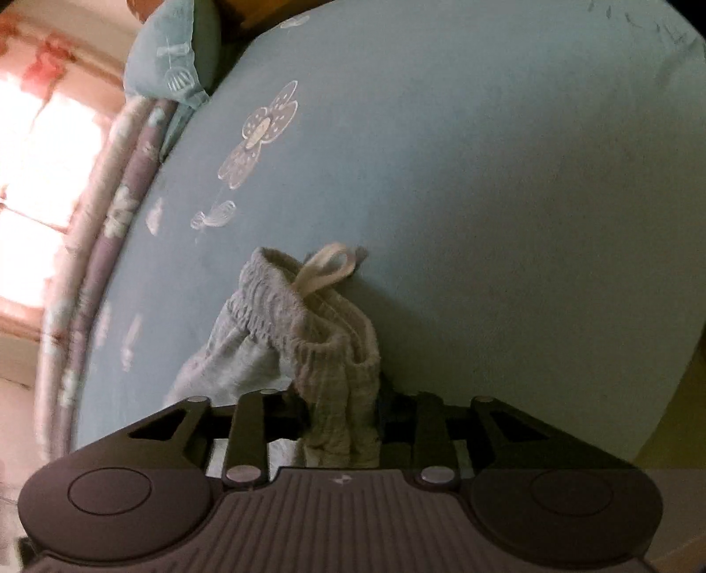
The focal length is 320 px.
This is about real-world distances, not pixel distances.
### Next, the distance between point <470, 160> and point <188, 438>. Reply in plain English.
The segment joining point <470, 160> and point <188, 438> has a length of 0.174 m.

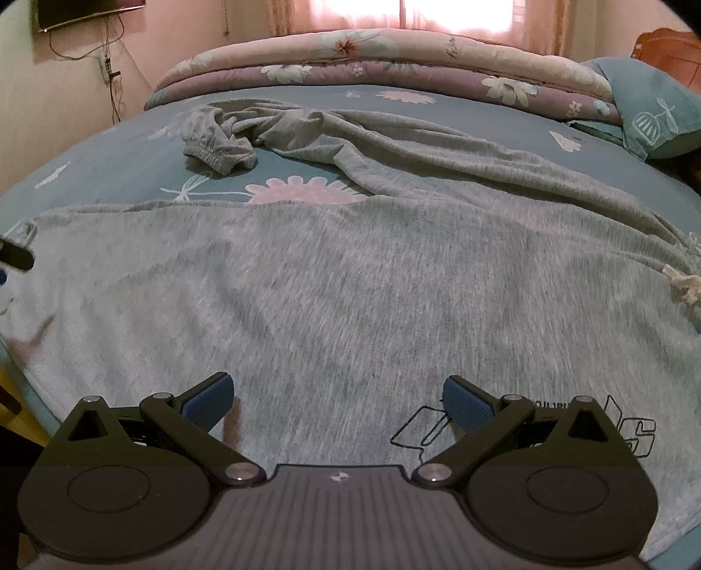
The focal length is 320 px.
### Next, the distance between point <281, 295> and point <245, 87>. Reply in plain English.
The segment joining point <281, 295> and point <245, 87> has a length of 1.101 m.

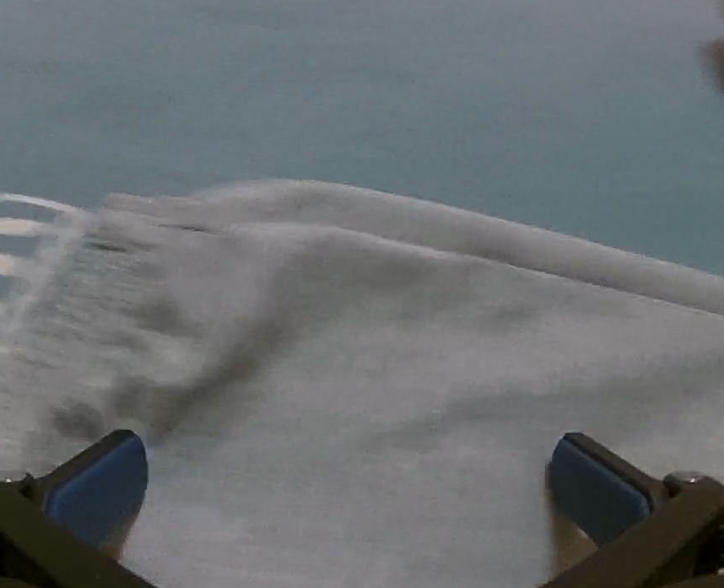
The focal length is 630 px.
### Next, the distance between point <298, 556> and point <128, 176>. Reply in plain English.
The segment joining point <298, 556> and point <128, 176> has a length of 0.148 m.

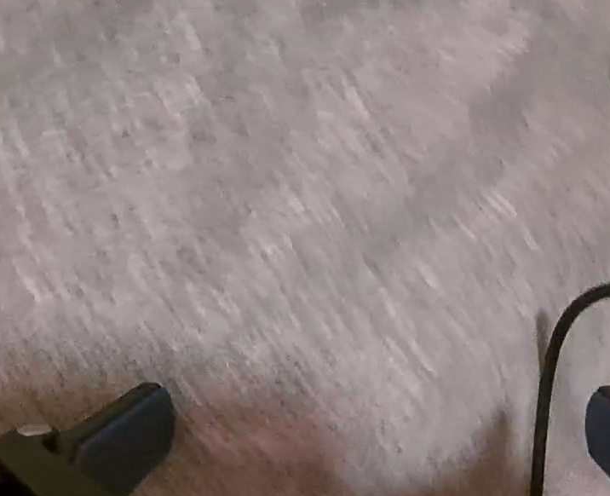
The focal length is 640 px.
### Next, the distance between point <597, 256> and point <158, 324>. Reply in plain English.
The segment joining point <597, 256> and point <158, 324> has a length of 0.153 m.

